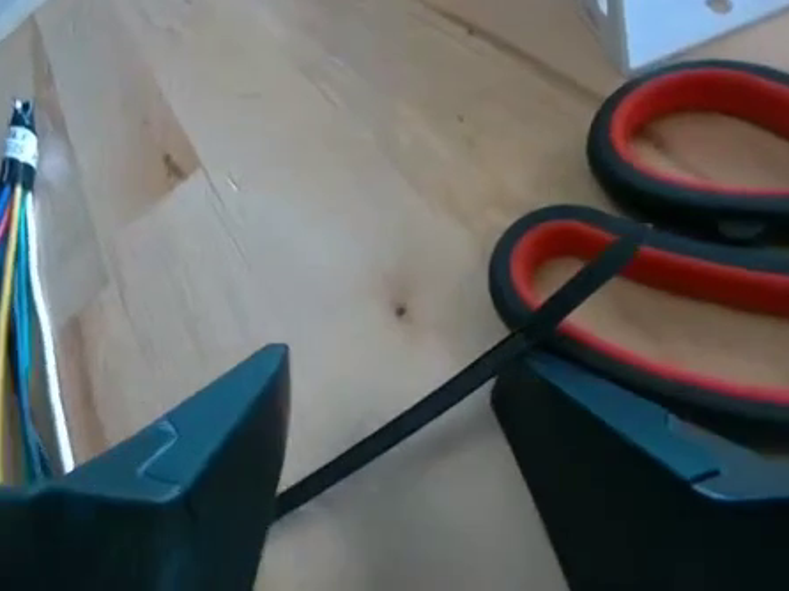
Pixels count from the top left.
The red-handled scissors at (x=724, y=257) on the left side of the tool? no
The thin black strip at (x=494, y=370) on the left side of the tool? no
